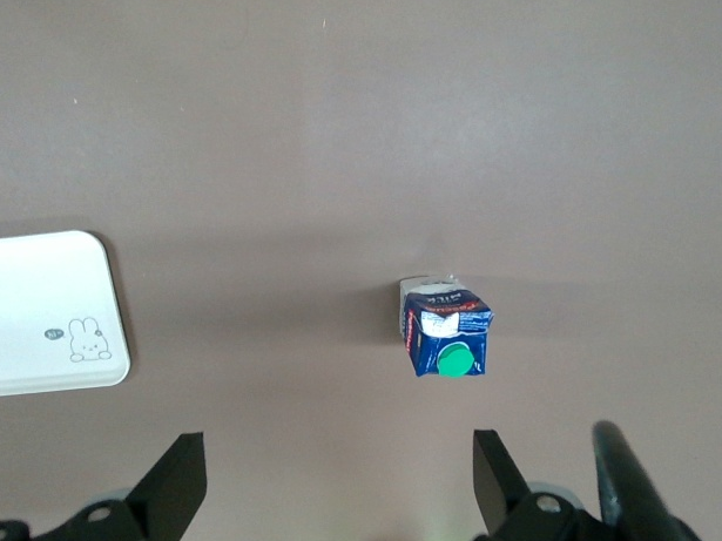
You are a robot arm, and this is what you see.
Query: What's the z-distance of the spot at pixel (422, 443) from the camera? Reply in plain English.
Result: Along the camera's viewing axis, the spot at pixel (422, 443) is 64.2cm out.
Query: distance from camera to the spot at pixel (508, 46)? Reply in plain English.
Result: As far as I can tell, the spot at pixel (508, 46) is 52.9cm from the camera.
Query: What's the distance from my viewpoint to the spot at pixel (707, 102)? Reply in plain English.
Result: Looking through the camera, the spot at pixel (707, 102) is about 53.3cm away.
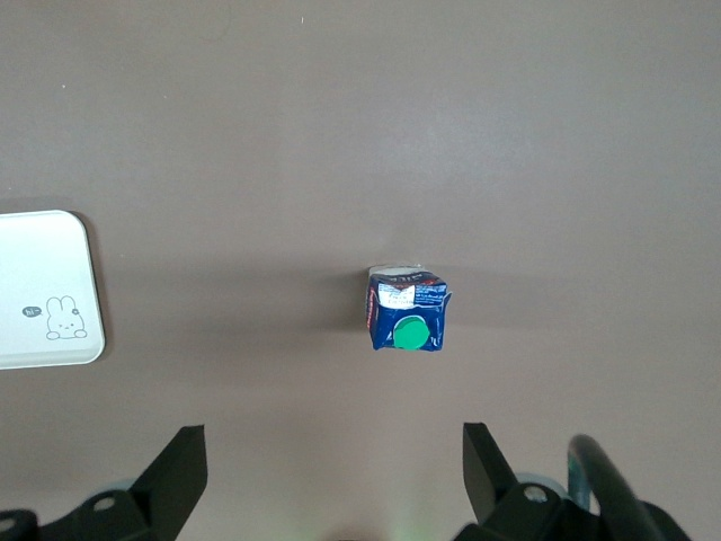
Query: What's the z-distance of the spot at pixel (612, 460) from the camera? Reply in plain English.
Result: Along the camera's viewing axis, the spot at pixel (612, 460) is 63.1cm out.
Query: distance from camera to the spot at pixel (339, 508)? Reply in plain English.
Result: As far as I can tell, the spot at pixel (339, 508) is 65.3cm from the camera.
Query: What's the distance from my viewpoint to the spot at pixel (694, 327)? Reply in plain English.
Result: Looking through the camera, the spot at pixel (694, 327) is about 59.6cm away.
